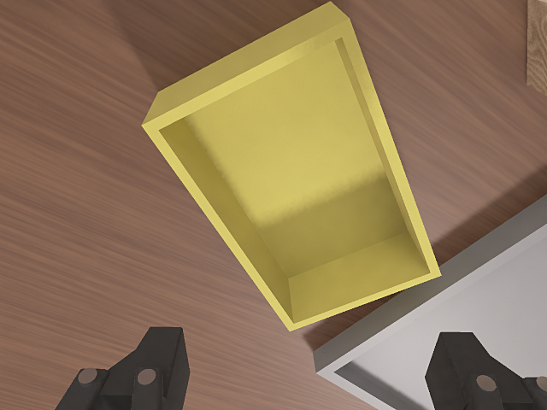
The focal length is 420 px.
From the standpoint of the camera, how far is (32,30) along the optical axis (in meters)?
0.15

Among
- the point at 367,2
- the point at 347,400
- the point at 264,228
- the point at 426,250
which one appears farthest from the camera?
the point at 347,400

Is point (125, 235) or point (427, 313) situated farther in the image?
point (427, 313)

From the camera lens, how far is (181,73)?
0.525 feet

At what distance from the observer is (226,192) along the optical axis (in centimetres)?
17.8

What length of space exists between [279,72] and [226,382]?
0.647 feet

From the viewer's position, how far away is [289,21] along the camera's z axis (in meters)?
0.15

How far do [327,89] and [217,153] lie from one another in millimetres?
51

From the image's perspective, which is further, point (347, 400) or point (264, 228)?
point (347, 400)

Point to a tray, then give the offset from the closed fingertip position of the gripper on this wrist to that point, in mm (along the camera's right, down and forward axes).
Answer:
(297, 169), offset (0, -61, 52)

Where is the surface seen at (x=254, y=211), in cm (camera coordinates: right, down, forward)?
(-0.9, 0.3, 19.3)

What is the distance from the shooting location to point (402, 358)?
25.9cm

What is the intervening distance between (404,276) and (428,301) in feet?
0.14

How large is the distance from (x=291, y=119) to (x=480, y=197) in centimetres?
10.0

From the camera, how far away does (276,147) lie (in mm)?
176

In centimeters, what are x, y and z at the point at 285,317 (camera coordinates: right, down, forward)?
(0.6, 5.0, 19.0)

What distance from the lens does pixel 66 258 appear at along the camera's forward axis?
0.21 metres

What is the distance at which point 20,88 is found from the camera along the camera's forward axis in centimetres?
16.0
